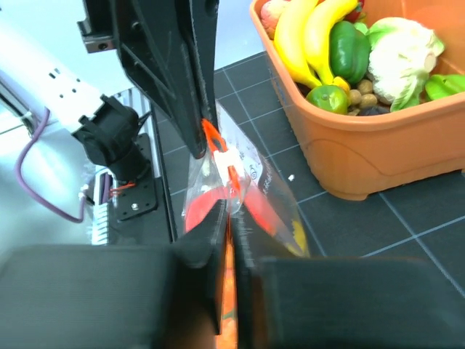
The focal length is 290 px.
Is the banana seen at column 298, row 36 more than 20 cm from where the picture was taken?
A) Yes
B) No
A
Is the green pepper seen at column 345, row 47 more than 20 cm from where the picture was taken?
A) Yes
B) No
A
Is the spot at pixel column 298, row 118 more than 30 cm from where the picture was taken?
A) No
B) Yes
B
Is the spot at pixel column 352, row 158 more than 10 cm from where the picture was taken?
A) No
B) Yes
B
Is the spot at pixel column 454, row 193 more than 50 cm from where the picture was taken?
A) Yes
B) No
B
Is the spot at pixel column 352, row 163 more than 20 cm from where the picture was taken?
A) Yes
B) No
A
